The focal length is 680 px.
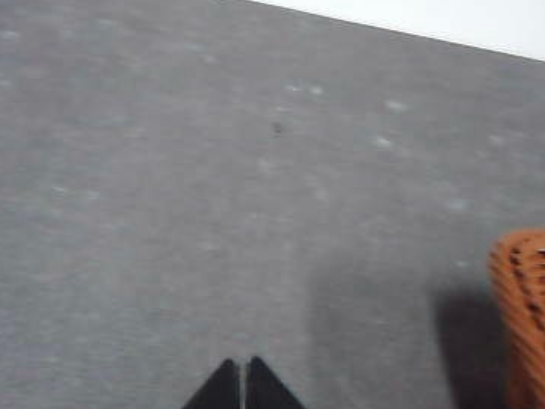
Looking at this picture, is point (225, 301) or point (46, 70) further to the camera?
point (46, 70)

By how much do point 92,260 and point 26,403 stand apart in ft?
0.293

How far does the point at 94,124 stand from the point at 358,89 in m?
0.242

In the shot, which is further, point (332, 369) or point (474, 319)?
point (474, 319)

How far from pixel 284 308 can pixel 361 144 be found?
20.3 centimetres

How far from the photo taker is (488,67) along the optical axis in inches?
27.75

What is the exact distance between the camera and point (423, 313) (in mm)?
350

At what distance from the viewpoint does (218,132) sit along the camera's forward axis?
46.8 centimetres

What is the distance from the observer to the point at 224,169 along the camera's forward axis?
0.426 meters

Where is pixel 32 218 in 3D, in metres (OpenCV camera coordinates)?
(-0.122, 0.007, 0.345)

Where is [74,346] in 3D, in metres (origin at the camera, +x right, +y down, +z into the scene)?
(-0.082, 0.059, 0.281)

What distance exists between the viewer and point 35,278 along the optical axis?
0.309 metres

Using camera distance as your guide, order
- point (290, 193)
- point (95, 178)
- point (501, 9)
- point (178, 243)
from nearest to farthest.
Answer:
point (178, 243), point (95, 178), point (290, 193), point (501, 9)

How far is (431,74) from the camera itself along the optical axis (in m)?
0.652

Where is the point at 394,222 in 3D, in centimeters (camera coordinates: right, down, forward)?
(7.4, 1.1, 41.8)

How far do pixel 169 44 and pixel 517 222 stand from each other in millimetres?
314

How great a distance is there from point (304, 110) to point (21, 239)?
0.851ft

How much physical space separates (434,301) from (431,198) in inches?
4.28

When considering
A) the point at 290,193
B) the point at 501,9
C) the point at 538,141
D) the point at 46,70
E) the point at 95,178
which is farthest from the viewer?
the point at 501,9

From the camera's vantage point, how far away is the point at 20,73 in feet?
1.559

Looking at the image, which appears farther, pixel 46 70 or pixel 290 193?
pixel 46 70

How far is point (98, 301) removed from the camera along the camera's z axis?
30.6 centimetres

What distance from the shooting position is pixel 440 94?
2.013 feet
